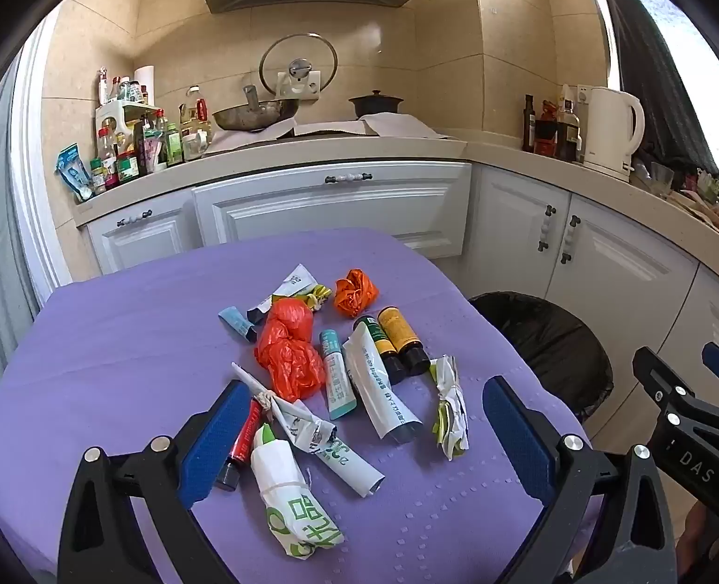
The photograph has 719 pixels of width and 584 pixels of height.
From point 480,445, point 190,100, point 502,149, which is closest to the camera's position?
point 480,445

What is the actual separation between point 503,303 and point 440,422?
364mm

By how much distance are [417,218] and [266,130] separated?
21.45 inches

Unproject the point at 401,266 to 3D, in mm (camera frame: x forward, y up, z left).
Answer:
(392, 35, -58)

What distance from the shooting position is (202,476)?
62 millimetres

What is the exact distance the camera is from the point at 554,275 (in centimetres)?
58.7

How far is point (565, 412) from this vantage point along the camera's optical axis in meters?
0.17

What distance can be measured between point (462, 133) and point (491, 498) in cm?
114.3

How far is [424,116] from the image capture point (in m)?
1.14

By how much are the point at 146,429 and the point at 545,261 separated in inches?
31.82

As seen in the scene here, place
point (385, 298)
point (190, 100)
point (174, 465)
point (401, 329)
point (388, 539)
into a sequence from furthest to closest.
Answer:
point (190, 100) > point (385, 298) > point (401, 329) > point (388, 539) > point (174, 465)

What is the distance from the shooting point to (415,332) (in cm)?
27.3

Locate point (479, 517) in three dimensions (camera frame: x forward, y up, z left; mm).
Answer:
(120, -135, -72)

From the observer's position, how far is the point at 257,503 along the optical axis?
135 mm

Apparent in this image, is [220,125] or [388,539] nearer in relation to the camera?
[388,539]

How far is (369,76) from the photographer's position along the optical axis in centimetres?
103.0

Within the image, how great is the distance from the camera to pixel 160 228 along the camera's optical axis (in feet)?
2.05

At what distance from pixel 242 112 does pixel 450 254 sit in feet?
2.68

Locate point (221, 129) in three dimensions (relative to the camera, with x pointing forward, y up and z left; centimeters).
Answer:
(78.1, 56.0, 47.5)

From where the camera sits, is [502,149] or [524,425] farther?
[502,149]

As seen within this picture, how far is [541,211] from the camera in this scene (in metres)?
0.58

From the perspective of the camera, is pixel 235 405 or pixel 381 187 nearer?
pixel 235 405

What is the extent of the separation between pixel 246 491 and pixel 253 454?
3.0 cm
